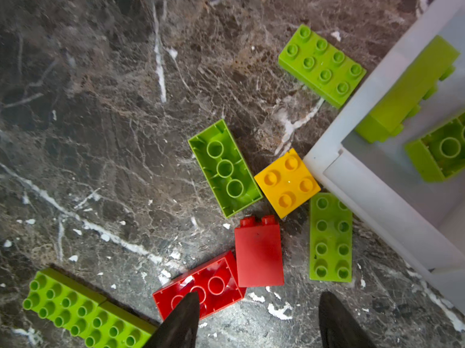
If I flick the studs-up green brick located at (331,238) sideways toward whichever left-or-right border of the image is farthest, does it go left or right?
left
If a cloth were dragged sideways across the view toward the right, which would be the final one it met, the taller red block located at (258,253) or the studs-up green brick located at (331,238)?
the studs-up green brick
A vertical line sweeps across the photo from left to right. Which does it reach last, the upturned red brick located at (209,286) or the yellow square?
the yellow square
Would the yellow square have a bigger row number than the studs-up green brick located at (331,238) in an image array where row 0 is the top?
no
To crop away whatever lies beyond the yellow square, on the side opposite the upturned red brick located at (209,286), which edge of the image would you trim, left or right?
right
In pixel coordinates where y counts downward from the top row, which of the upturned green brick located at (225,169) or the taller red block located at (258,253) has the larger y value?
the taller red block
